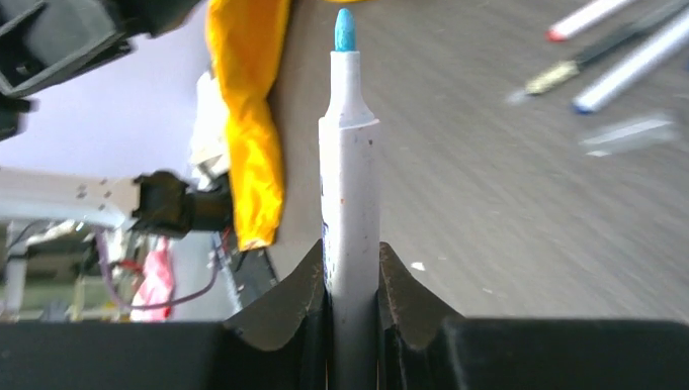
At what distance from the camera does the point at <606, 235> appear? Answer in a sentence.
Answer:
I'd say 22.1 cm.
Guess how far the point at <103, 195> is from the lens. Tell me briefly.
Answer:
Roughly 57.4 cm from the viewpoint.
How far does the camera sit from the point at <535, 10>? Tell me briefly.
Answer:
26.7 cm, roughly.
Could you check which is nearer to the camera, the point at <239, 176> or the point at <339, 141>? Answer in a sentence.
Answer:
The point at <339, 141> is closest.
The point at <402, 106> is how far from the camera? Answer in a sentence.
Answer:
The camera is 37.2 cm from the point at <402, 106>.
In this picture, how far from the camera is the point at <657, 31>? Answer in a sentence.
Answer:
It's about 20.8 cm away.
Checking: how far is the point at <103, 195> from the point at <606, 235>? Tell me briefly.
Answer:
Close to 56.9 cm.
